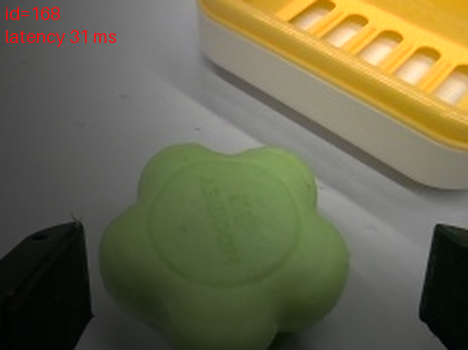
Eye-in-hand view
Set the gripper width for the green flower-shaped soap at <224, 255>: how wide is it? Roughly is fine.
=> 0.06m
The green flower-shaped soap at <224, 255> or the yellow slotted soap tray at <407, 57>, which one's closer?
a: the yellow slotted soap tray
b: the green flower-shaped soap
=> b
